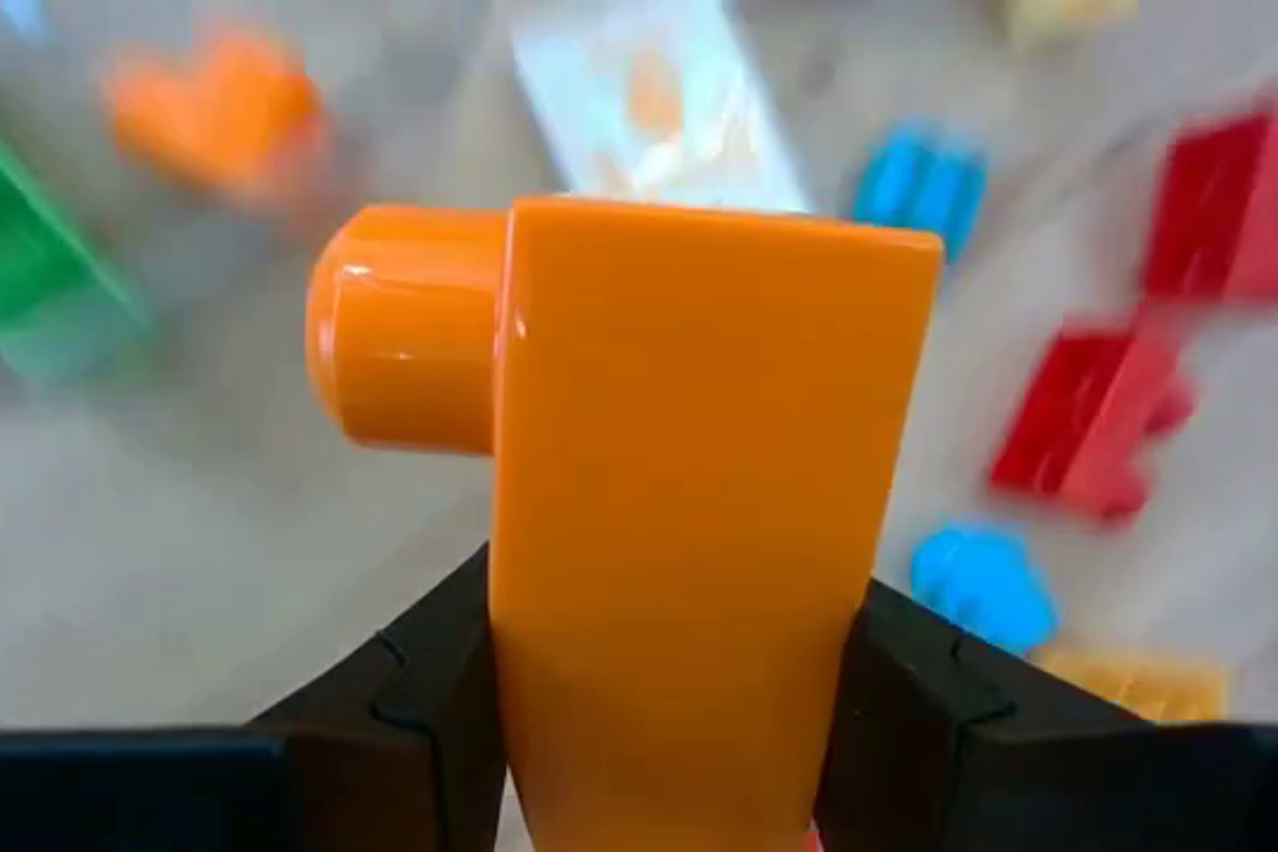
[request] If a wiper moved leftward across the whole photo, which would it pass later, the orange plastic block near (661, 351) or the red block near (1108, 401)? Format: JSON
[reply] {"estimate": "the orange plastic block"}
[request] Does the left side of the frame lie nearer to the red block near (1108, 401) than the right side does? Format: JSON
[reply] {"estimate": "no"}
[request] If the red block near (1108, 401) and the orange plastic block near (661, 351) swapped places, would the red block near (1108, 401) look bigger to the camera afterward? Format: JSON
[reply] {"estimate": "yes"}
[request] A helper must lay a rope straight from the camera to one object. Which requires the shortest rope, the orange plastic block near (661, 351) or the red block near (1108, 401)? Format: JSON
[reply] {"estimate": "the orange plastic block"}
